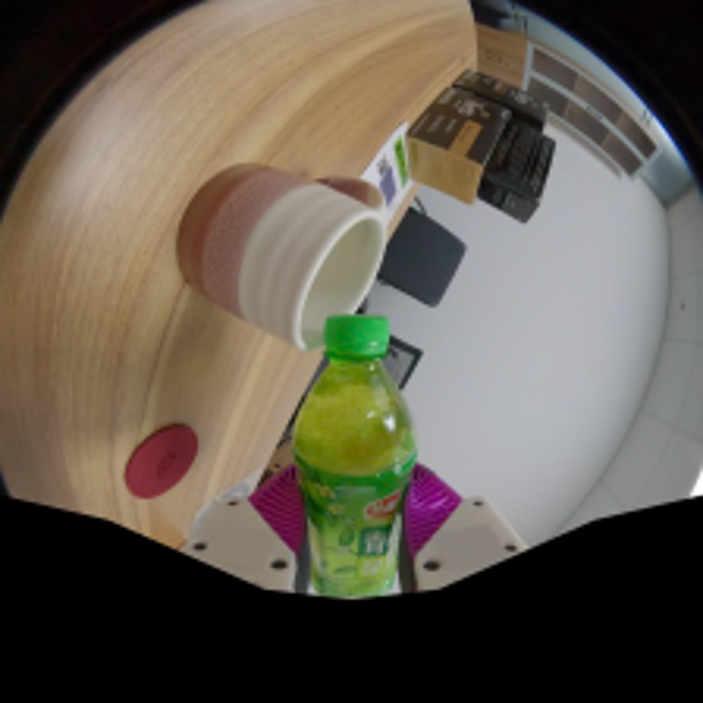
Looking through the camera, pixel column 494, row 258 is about 1283 mm away.
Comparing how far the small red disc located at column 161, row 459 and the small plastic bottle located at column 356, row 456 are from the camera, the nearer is the small plastic bottle.
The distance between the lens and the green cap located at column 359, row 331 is 98 mm.
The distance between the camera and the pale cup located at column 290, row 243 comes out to 89 mm.
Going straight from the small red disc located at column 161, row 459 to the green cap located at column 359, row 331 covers 199 mm.
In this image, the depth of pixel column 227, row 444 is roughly 279 mm.
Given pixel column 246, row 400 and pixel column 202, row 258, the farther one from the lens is pixel column 246, row 400.
